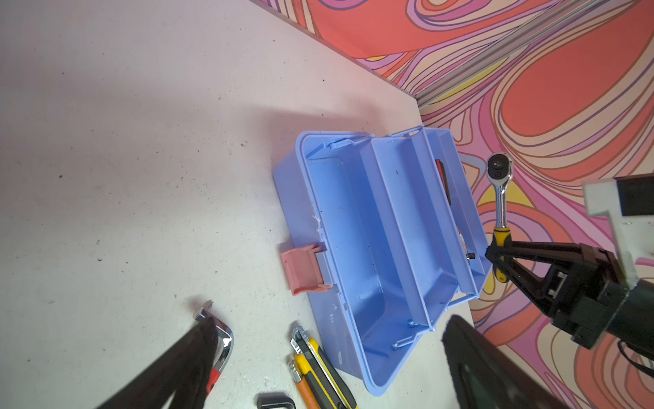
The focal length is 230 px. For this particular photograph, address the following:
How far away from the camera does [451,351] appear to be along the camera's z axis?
90 millimetres

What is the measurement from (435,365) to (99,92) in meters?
0.599

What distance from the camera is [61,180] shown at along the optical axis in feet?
0.560

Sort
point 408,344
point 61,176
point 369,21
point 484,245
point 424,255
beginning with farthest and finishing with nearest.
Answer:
1. point 369,21
2. point 484,245
3. point 424,255
4. point 408,344
5. point 61,176

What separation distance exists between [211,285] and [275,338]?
88mm

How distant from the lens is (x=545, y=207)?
530 millimetres

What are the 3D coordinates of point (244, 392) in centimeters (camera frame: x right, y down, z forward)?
(-8.1, 17.0, 21.6)

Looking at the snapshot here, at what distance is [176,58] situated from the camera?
24.7 centimetres

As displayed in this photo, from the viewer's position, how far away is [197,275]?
21.3 centimetres

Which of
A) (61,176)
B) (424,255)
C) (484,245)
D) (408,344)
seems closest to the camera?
(61,176)

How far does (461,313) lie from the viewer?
1.829 ft

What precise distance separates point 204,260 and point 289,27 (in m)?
0.368

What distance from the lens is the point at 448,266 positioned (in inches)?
13.53

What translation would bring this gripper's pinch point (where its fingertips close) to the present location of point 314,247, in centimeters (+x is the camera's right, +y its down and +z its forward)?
(-1.5, -0.4, 14.9)

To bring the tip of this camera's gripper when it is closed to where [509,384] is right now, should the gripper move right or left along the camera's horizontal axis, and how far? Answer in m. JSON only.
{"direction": "right", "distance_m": 0.050}

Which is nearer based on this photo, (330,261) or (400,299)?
(330,261)

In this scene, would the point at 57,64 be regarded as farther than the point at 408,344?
No

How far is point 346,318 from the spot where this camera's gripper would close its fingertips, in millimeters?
143

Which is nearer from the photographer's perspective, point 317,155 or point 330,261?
point 330,261

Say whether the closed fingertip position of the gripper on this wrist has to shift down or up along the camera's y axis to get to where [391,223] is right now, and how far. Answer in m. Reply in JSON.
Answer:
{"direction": "up", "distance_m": 0.025}

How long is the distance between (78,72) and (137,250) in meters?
0.148

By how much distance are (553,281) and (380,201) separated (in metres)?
0.197

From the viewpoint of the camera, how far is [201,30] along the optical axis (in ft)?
0.902

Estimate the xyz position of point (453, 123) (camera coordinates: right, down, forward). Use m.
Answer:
(0.368, -0.215, 0.679)

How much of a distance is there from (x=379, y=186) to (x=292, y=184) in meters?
0.109

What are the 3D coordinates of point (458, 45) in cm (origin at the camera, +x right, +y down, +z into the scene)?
(32.0, -36.0, 56.6)

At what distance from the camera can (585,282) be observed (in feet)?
0.725
